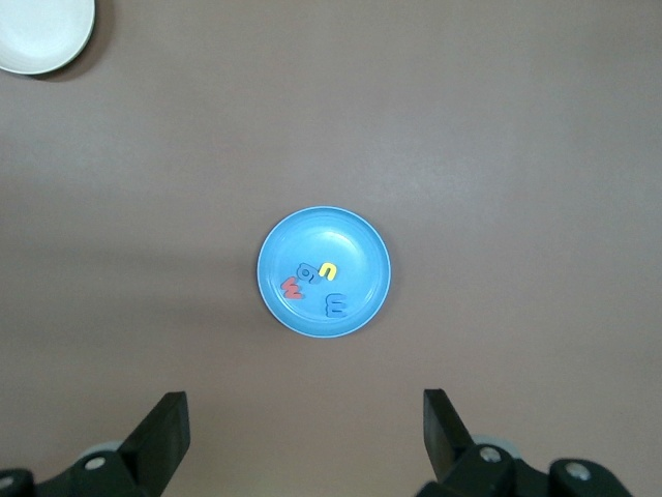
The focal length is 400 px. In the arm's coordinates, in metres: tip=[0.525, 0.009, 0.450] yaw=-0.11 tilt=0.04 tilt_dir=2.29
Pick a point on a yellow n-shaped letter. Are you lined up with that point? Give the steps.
Yellow n-shaped letter: at (327, 269)
Going straight down, the gripper lands at: (331, 263)
Offset right in the picture ≈ -0.007 m
Offset up in the picture ≈ -0.010 m
Picture right, in the arm's axes = (cos(yaw), sin(yaw)) = (cos(-0.11), sin(-0.11)) = (0.994, -0.110)
Picture up, in the arm's axes = (-sin(yaw), cos(yaw)) = (0.110, 0.994)
Move = offset right × picture right + offset up × picture up = -0.007 × (0.994, -0.110) + (-0.010) × (0.110, 0.994) = (-0.008, -0.009) m
New position = tip + move = (0.525, 0.009) + (-0.008, -0.009) = (0.517, 0.000) m
Distance to move = √((-0.008)² + (-0.009)²) = 0.012 m
Lined up (within 0.02 m)? 0.012 < 0.02, so yes
